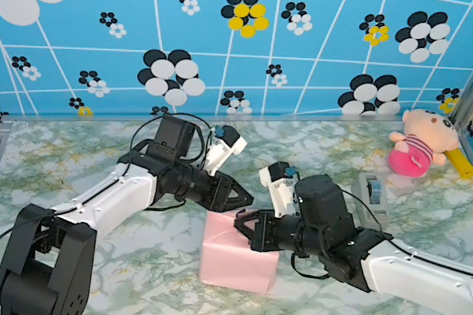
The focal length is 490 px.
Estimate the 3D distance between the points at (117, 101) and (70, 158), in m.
0.197
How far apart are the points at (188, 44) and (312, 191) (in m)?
0.554
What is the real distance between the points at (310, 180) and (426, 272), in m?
0.218
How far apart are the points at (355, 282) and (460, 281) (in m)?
0.162
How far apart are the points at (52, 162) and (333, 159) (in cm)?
66.1
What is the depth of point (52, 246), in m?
0.576
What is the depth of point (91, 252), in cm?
54.7
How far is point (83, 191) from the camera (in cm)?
109.5
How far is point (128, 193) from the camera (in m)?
0.651
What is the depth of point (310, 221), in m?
0.720
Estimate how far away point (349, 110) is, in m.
1.256
